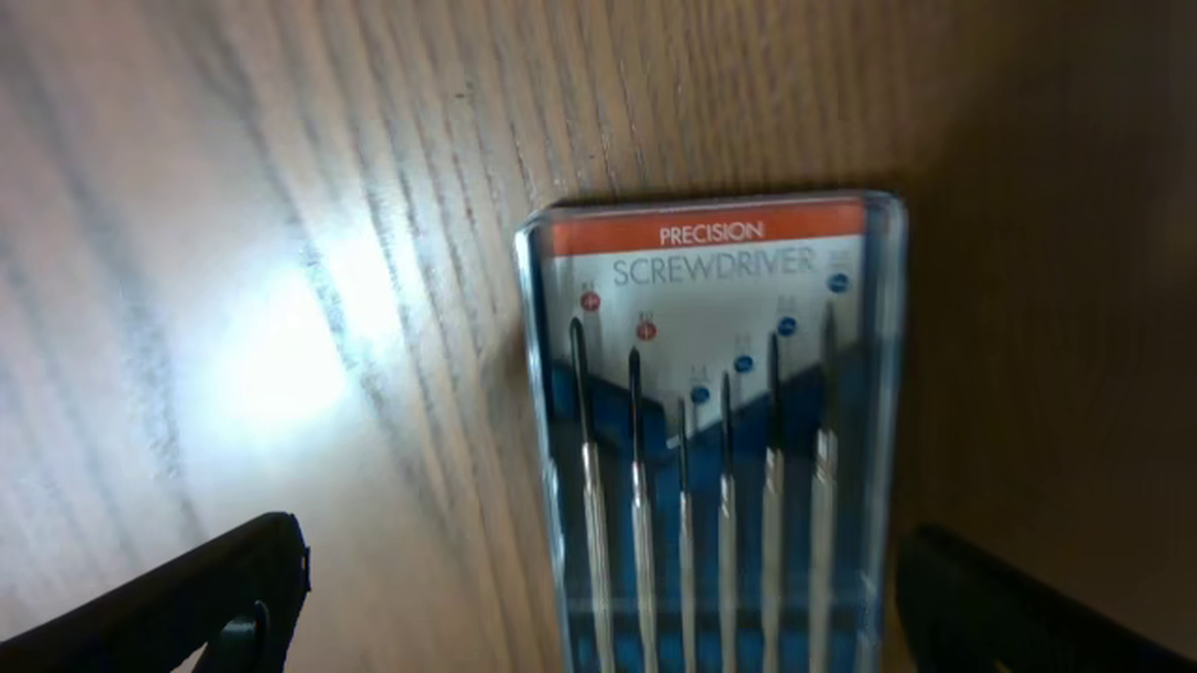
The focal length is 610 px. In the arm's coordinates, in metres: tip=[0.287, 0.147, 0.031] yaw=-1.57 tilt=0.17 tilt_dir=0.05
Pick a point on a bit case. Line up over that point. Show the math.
Bit case: pixel (683, 279)
Spot straight below the gripper: (600, 441)
Error right in the image: about 0.017 m
Error up in the image: about 0.035 m
Image right, in the arm's axes = (cos(yaw), sin(yaw)) = (cos(-1.57), sin(-1.57)) = (0.001, -1.000)
Image up, in the arm's axes = (-sin(yaw), cos(yaw)) = (1.000, 0.001)
Move = error right * image right + error up * image up = 0.017 * (0.001, -1.000) + 0.035 * (1.000, 0.001) = (0.035, -0.017) m
Goal = tip + move = (0.287, 0.147) + (0.035, -0.017) = (0.322, 0.130) m
Length of the move = sqrt(0.035^2 + (-0.017)^2) = 0.039 m
Lined up before moving (within 0.02 m)? 0.039 >= 0.02, so no
